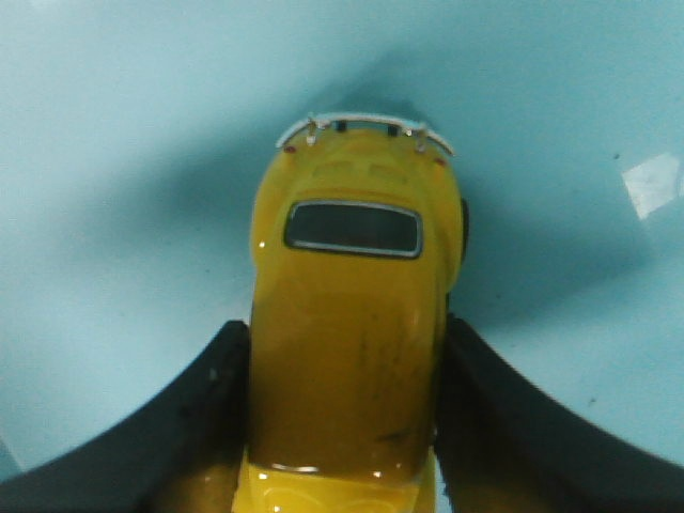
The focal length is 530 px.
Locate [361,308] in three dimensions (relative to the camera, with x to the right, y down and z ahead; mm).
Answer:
(3, 13, 91)

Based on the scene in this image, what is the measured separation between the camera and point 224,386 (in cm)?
8.3

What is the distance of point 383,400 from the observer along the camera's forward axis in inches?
3.77

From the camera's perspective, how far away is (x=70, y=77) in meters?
0.133

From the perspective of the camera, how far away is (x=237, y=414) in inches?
2.95

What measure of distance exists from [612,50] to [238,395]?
110 mm

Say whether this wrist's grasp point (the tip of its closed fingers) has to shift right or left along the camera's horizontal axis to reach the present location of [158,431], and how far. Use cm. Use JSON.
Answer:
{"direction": "left", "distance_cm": 2.3}

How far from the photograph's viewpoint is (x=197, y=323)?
0.475ft

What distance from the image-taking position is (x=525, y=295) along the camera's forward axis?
0.135 meters

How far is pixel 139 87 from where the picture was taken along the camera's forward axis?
13.2 cm

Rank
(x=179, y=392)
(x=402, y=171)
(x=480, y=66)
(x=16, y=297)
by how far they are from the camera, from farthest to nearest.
1. (x=16, y=297)
2. (x=480, y=66)
3. (x=402, y=171)
4. (x=179, y=392)

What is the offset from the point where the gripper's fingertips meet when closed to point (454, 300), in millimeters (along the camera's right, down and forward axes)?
(30, -16, 21)

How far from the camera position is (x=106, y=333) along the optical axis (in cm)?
14.8

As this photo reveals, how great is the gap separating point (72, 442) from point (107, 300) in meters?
0.047

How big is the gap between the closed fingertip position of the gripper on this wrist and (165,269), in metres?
0.059

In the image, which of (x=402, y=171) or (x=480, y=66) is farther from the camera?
(x=480, y=66)

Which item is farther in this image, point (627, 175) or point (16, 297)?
point (16, 297)

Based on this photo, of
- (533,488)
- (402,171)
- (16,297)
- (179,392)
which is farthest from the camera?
(16,297)

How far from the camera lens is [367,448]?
0.090 meters

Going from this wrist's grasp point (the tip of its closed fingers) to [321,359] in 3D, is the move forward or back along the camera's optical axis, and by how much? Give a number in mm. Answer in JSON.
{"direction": "back", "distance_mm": 26}

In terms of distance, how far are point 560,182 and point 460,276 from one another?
33 millimetres

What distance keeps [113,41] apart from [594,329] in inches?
5.52

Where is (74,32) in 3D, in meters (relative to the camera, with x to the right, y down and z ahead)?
(-0.066, -0.050, 0.131)

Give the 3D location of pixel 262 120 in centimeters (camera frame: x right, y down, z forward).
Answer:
(-2.0, -2.9, 13.2)

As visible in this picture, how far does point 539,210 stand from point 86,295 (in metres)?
0.122

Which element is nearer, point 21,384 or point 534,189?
point 534,189

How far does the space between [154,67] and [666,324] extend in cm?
14.3
